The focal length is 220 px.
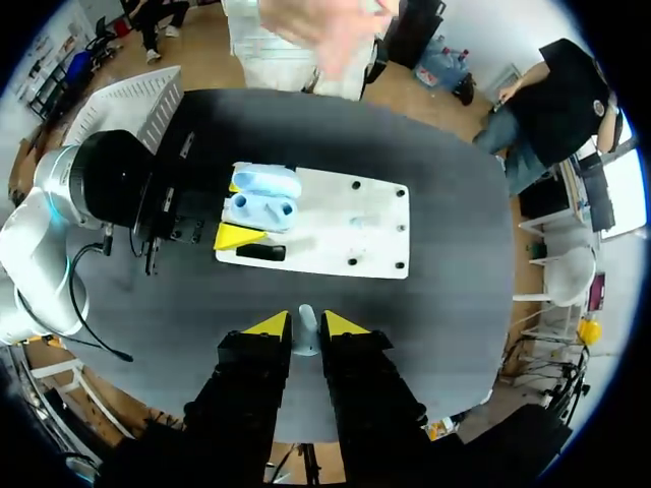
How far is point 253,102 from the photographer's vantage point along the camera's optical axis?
34.8 centimetres

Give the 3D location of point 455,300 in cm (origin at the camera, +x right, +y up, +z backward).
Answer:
(27.0, -12.1, -33.5)

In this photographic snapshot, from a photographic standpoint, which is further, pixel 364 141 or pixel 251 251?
pixel 364 141

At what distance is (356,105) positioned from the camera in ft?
1.22

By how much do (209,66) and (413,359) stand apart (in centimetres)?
207.6

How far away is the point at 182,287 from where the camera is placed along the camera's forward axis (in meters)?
0.28

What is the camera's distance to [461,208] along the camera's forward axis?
367mm

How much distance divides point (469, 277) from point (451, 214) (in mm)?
134

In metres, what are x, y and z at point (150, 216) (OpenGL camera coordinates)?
(-0.132, 0.017, -0.137)

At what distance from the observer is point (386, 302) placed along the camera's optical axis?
0.32 m

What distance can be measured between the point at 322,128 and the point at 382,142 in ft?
0.38

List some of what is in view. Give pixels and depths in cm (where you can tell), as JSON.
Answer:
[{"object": "white board", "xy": [347, 230], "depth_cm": 32.1}, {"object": "small pale earbud", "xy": [305, 337]}]

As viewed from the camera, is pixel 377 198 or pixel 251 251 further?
pixel 377 198

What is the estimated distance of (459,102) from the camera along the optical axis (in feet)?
4.59

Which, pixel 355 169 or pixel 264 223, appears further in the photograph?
pixel 355 169

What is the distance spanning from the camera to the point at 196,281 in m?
0.29

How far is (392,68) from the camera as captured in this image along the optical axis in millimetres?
1364

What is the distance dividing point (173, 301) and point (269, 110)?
374 millimetres
